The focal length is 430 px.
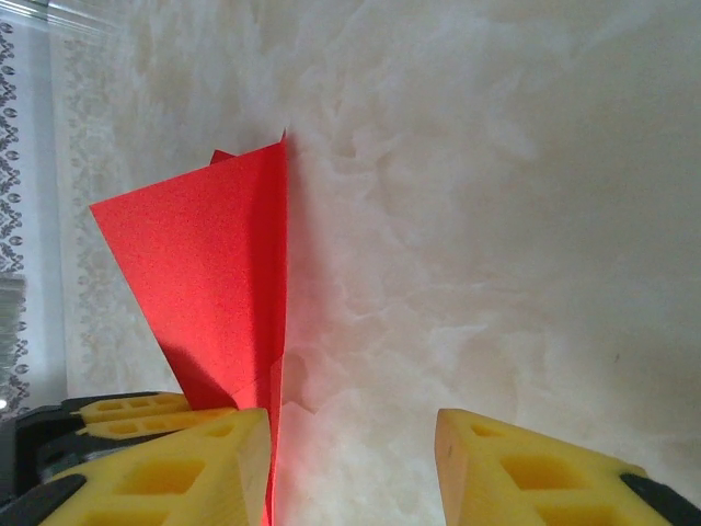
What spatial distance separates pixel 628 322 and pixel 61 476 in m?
0.117

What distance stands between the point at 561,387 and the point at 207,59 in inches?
9.79

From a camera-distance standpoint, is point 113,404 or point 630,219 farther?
point 113,404

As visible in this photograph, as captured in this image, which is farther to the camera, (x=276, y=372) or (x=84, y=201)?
(x=84, y=201)

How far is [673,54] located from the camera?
93 millimetres

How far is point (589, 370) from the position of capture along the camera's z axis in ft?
0.354

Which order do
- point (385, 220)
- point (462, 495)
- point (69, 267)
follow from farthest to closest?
point (69, 267)
point (385, 220)
point (462, 495)

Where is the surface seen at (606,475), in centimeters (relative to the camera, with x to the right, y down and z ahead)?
(3.8, 3.1, 6.3)

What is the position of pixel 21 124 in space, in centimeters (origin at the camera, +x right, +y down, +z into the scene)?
(-46.8, -20.4, 60.6)

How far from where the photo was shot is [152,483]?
0.071 m

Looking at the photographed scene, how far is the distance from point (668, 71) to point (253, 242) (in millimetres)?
143

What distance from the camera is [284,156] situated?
0.636 ft

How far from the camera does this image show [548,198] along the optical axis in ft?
0.374

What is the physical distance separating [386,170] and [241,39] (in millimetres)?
127

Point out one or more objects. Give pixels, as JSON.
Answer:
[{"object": "paper plane", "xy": [209, 285]}]

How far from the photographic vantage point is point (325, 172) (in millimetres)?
178

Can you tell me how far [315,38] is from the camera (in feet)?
0.588

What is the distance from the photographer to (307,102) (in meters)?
0.185
